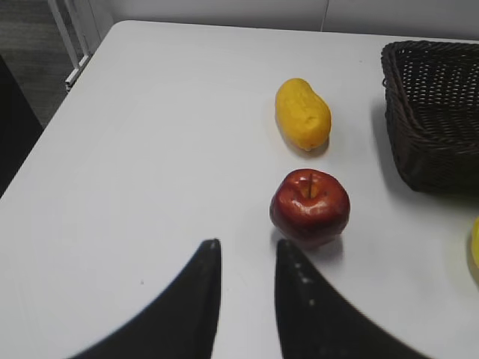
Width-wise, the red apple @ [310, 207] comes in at 0.067 m.
